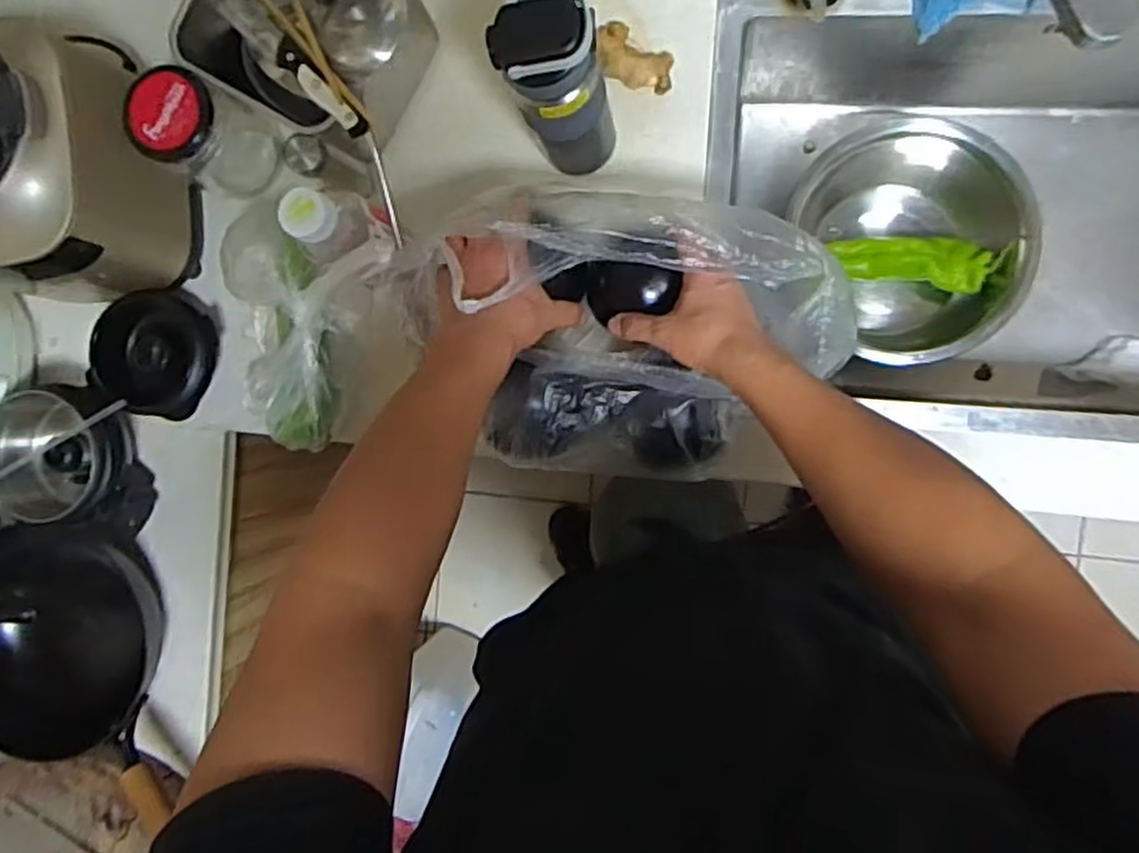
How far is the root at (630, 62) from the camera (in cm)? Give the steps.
Opposite edges: (597, 37), (671, 86)
True span: about 8.5 cm
Span in the image = sqrt((671 - 597)^2 + (86 - 37)^2) = 89 px
Focal length: about 740 px
Depth = focal length * true span / span in the image = 740 * 8.5 / 89 = 70.7 cm
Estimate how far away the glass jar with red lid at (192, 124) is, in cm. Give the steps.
Opposite edges: (126, 93), (279, 169)
True span: about 16.5 cm
Span in the image = sqrt((279 - 126)^2 + (169 - 93)^2) = 171 px
Depth = focal length * true span / span in the image = 740 * 16.5 / 171 = 71.4 cm
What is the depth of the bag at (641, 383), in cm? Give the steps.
Opposite edges: (410, 308), (857, 340)
True span: about 38.9 cm
Span in the image = sqrt((857 - 410)^2 + (340 - 308)^2) = 448 px
Depth = focal length * true span / span in the image = 740 * 38.9 / 448 = 64.3 cm
